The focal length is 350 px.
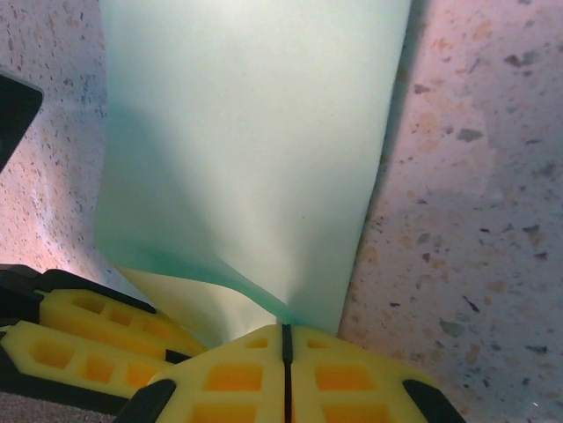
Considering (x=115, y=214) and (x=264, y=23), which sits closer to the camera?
(x=264, y=23)

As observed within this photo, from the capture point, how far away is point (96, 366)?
89 millimetres

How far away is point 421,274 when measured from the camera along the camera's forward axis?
0.07 m

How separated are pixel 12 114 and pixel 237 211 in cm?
6.5

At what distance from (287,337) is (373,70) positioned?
0.06 metres

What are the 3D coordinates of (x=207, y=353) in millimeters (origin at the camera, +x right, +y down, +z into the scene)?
(-16, 30, 73)

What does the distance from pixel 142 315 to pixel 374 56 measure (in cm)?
11.0

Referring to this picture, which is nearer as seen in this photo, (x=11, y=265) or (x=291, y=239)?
(x=291, y=239)

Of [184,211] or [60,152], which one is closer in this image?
[184,211]

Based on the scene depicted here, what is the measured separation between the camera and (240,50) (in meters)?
0.08

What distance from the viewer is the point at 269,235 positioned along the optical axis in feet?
0.30

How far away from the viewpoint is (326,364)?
0.07 meters

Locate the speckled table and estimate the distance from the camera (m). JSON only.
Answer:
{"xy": [466, 220], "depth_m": 0.064}

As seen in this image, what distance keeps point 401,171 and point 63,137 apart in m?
0.14

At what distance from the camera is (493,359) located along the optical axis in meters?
0.07

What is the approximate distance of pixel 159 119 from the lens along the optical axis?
10.4cm

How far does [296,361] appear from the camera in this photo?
0.07m

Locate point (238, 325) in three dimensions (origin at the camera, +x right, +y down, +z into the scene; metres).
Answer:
(-0.014, 0.035, 0.108)
